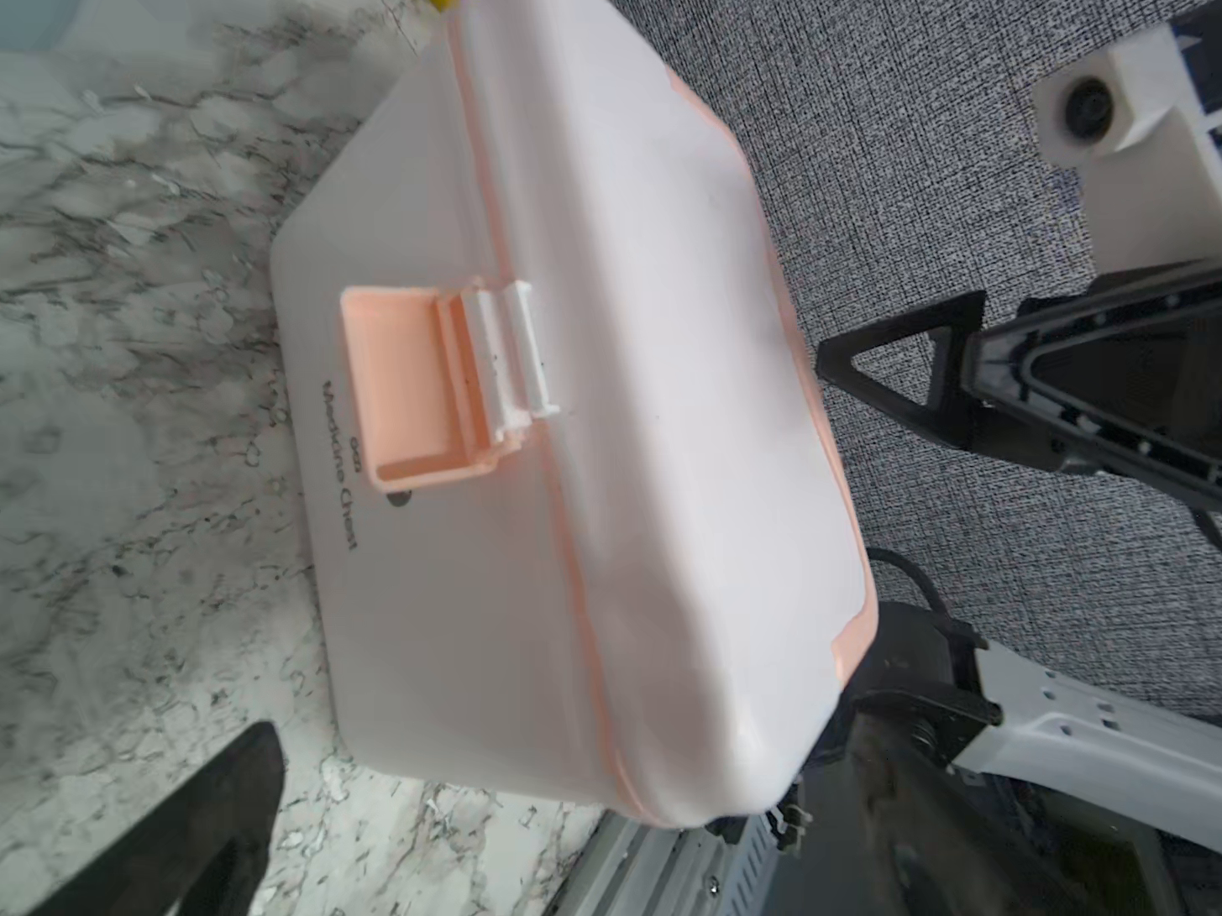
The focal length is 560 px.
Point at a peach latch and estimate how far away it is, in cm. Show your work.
Position in the image: (448, 379)
Endpoints: (438, 289), (466, 477)
Apparent size = √((466 - 438)² + (477 - 289)²) = 190 px
Real size ≈ 4.3 cm
Distance = focal length · real size / apparent size = 560 · 4.3 / 190 = 12.7 cm
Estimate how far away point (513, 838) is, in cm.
24.4
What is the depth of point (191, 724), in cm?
16.8
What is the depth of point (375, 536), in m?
0.174
